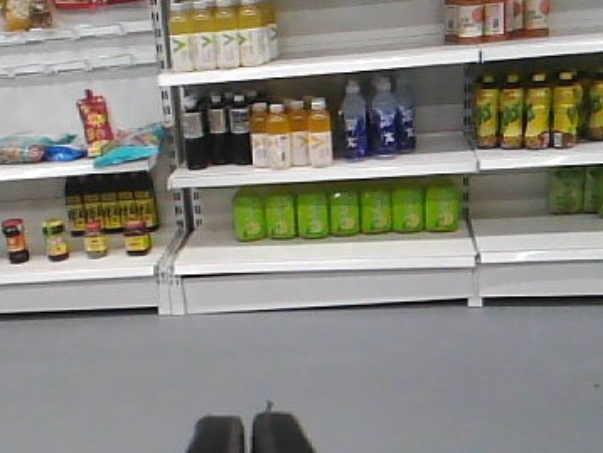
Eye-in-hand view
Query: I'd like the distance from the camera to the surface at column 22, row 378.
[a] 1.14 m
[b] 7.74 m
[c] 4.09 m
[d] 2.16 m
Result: [d] 2.16 m
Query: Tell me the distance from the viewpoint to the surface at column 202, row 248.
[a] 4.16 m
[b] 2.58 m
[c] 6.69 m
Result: [b] 2.58 m
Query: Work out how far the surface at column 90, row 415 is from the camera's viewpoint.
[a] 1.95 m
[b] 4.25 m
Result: [a] 1.95 m
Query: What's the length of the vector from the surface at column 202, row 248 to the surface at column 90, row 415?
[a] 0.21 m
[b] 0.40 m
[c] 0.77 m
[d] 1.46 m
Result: [c] 0.77 m
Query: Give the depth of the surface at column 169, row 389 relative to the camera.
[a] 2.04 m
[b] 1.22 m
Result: [a] 2.04 m
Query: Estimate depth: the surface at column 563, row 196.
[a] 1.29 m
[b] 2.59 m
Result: [b] 2.59 m
